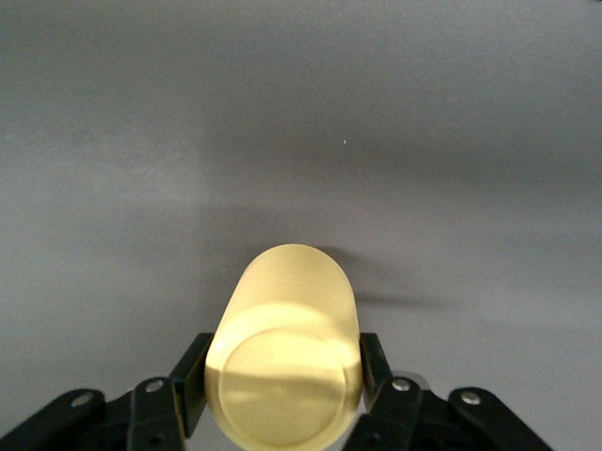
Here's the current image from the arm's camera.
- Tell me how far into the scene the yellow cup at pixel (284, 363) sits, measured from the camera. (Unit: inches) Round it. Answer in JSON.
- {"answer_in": 5}
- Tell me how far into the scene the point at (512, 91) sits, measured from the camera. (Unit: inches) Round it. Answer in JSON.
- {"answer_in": 8}
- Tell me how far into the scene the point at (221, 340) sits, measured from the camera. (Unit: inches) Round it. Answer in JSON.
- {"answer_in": 5}
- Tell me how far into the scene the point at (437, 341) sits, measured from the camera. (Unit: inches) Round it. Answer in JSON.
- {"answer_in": 9}
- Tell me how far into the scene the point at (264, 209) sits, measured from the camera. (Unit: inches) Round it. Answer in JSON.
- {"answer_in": 9}
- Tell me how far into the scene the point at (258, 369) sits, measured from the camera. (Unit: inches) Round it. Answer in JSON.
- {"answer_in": 5}
